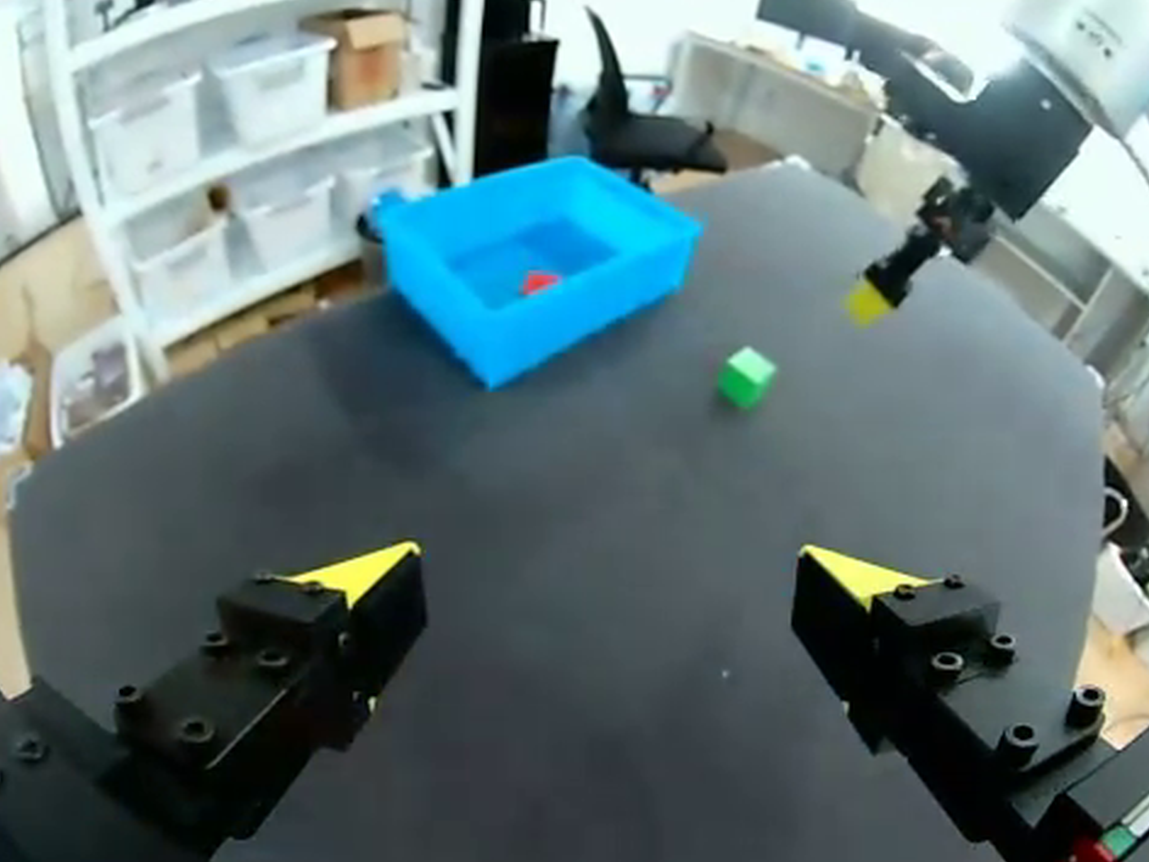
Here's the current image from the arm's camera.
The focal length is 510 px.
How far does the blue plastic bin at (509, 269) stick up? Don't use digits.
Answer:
Seven centimetres.
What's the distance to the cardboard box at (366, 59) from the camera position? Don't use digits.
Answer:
One hundred six centimetres.
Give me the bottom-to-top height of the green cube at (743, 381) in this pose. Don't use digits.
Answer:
Three centimetres.
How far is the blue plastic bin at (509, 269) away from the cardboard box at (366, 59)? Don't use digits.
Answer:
One hundred eight centimetres.
